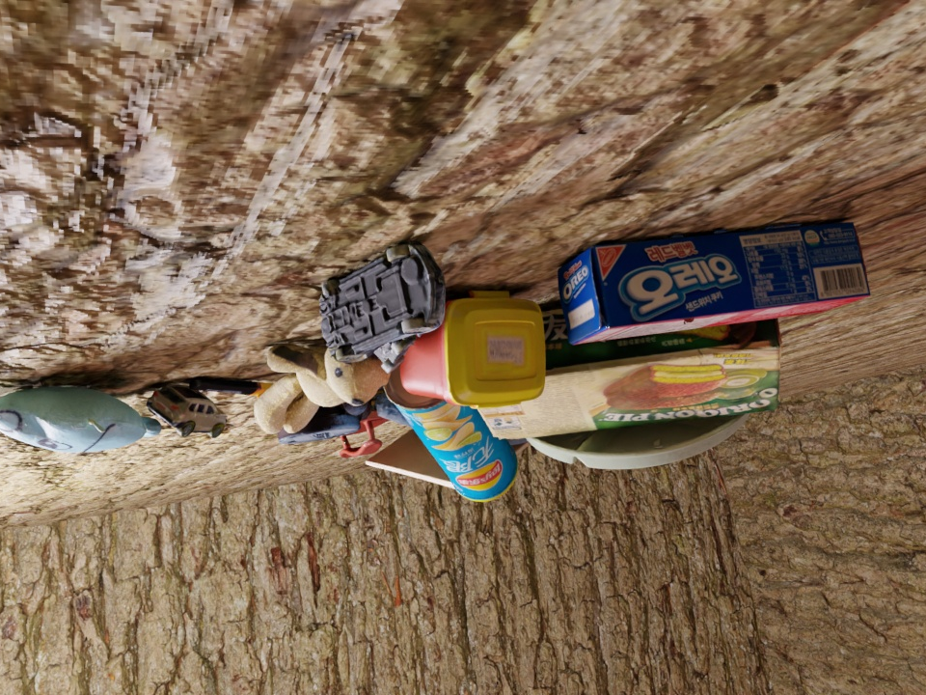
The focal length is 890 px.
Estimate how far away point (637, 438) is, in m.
0.808
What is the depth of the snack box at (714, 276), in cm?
59.1
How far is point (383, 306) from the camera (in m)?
0.484
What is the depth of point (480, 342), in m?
0.595
